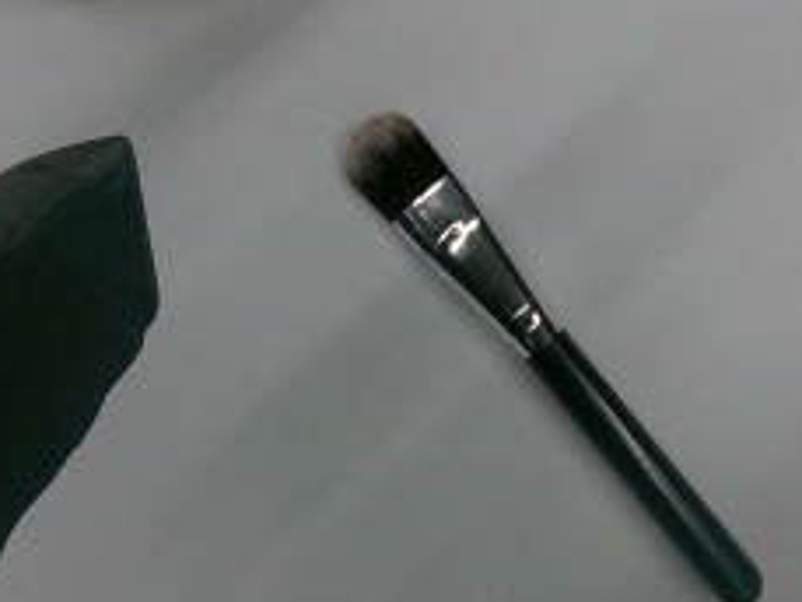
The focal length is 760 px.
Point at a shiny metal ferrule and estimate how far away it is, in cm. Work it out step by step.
Pixel: (443, 225)
Edges: (418, 197), (554, 333)
Span in the image = √((554 − 418)² + (333 − 197)²) = 192 px
Actual span ≈ 4.7 cm
Distance from the camera = focal length × actual span / span in the image = 760 × 4.7 / 192 = 18.6 cm
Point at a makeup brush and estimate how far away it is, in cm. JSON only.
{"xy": [404, 180], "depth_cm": 18.8}
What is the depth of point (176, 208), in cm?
18.6
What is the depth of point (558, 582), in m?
0.174
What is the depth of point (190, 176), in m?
0.187
